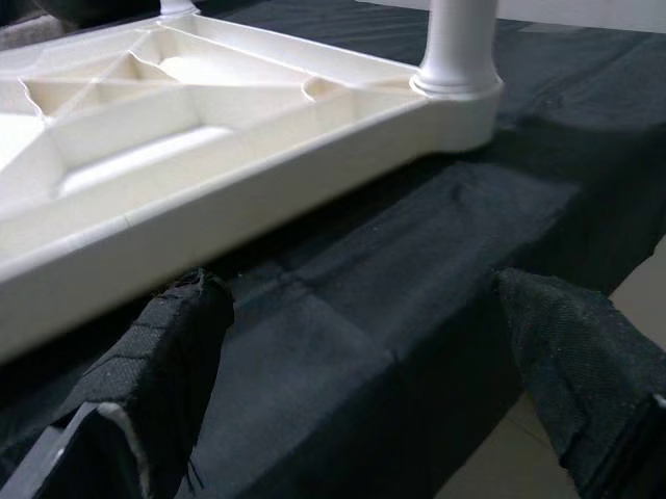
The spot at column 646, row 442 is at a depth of 0.062 m.
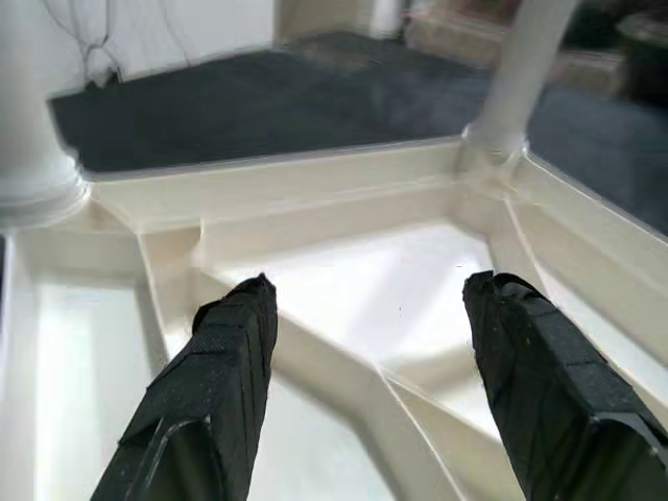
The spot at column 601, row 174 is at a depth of 0.382 m.
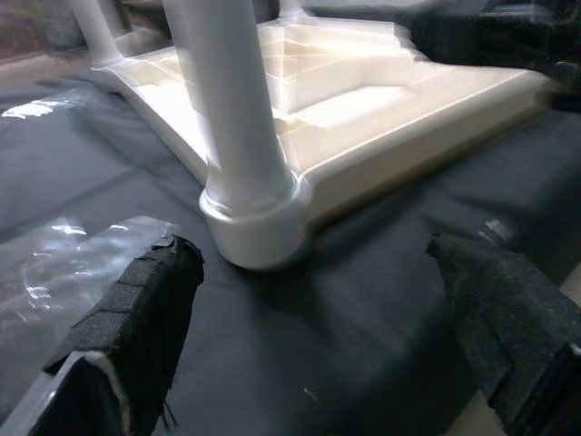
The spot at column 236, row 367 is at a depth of 0.177 m.
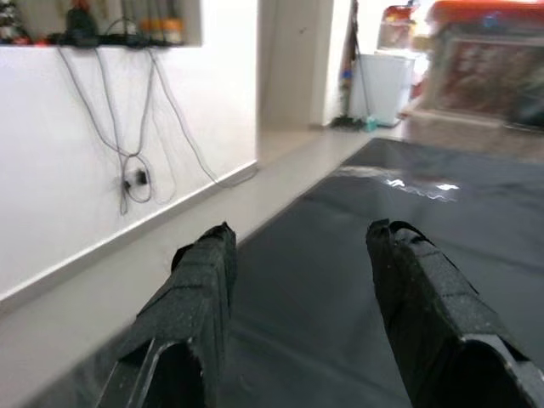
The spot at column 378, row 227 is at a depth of 0.098 m.
